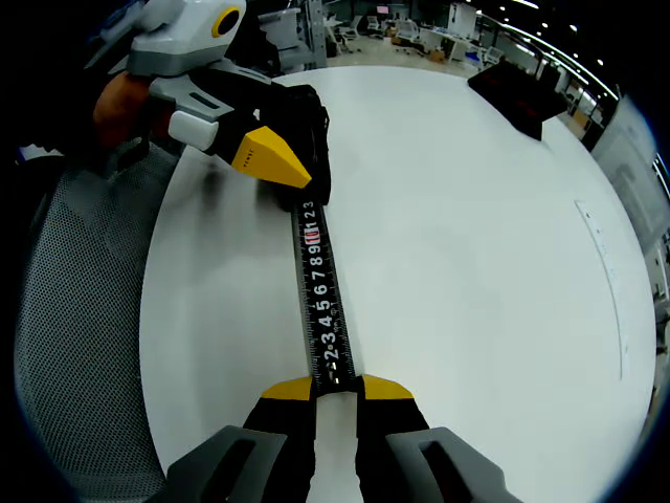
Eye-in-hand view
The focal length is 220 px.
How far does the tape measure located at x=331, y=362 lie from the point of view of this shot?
About 11.1 cm.
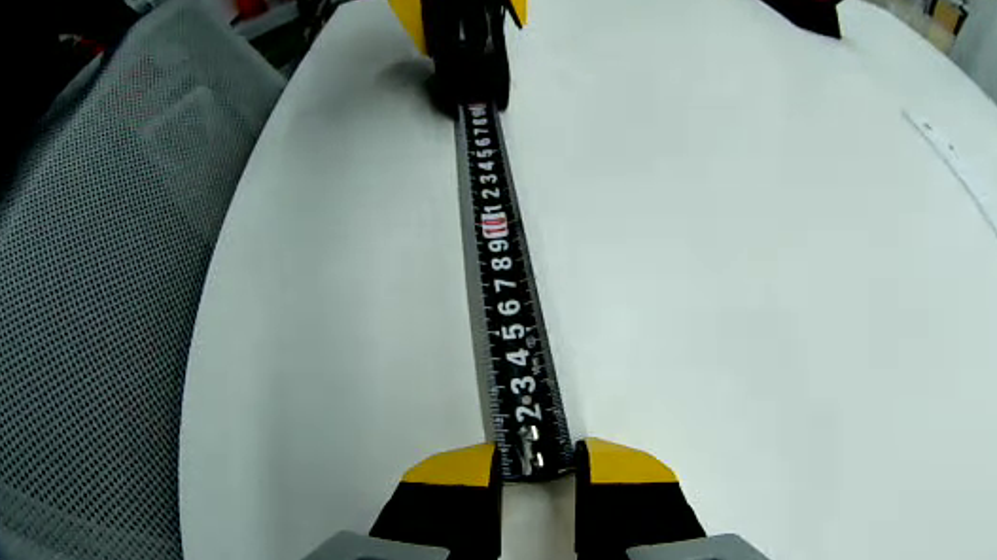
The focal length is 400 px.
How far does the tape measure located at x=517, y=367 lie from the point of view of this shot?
About 13.5 cm.
